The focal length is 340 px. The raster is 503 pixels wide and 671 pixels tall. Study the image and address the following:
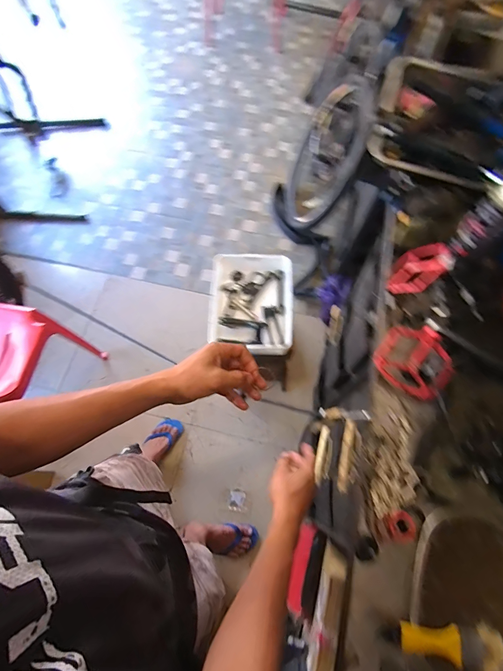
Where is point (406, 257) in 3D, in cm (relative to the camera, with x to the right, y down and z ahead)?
(30.2, -15.2, 66.8)

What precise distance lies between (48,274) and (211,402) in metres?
1.05

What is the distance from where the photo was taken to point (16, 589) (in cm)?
21.4

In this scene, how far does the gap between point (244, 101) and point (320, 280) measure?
1456 mm

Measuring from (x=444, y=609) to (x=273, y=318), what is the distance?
815 millimetres

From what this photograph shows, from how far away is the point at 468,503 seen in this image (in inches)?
20.91

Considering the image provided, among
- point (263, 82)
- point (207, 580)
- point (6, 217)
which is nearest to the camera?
point (207, 580)

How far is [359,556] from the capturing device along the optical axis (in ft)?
1.65

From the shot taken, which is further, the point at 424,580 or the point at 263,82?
the point at 263,82

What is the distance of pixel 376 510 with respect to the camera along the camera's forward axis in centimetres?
52.9

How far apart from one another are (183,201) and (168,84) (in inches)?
38.58

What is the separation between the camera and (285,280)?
1.17 m

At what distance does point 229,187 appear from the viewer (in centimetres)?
193.2

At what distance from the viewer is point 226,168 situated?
1.95m

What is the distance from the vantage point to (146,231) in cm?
177.8

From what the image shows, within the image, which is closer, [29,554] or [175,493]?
[29,554]

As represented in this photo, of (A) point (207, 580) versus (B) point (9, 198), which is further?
(B) point (9, 198)

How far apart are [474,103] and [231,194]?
55.56 inches

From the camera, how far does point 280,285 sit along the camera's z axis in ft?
3.86

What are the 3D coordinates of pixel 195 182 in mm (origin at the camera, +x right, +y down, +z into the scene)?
(-313, -863, 1934)

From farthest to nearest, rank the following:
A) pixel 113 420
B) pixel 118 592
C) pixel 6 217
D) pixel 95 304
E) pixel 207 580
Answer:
pixel 6 217
pixel 95 304
pixel 207 580
pixel 113 420
pixel 118 592

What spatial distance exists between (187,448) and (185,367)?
1.02 m

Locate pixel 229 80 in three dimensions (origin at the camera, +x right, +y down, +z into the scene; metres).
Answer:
(-0.140, -1.656, 2.229)
